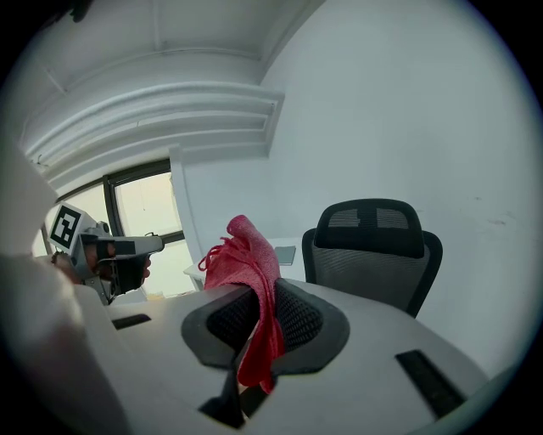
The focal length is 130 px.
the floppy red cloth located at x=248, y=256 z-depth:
10.8 cm.
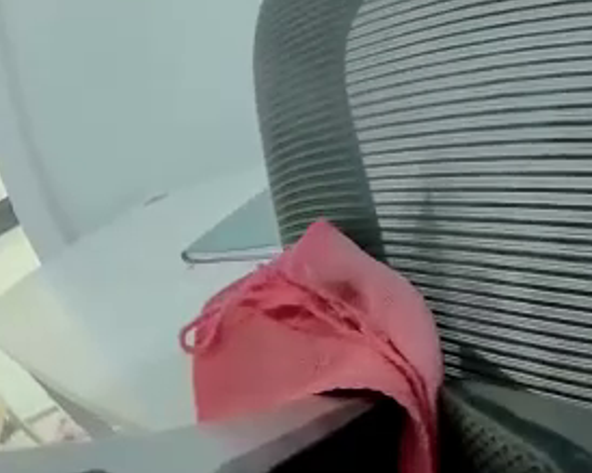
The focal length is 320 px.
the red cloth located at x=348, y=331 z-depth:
11.3 cm.
